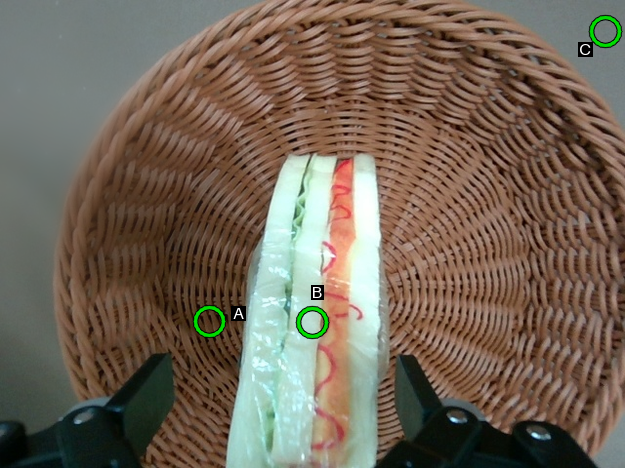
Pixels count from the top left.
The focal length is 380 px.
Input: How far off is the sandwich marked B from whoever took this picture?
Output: ~0.142 meters.
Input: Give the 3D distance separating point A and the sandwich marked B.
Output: ~0.104 meters.
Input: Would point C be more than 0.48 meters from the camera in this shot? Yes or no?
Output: No.
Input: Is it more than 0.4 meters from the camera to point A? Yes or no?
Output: No.
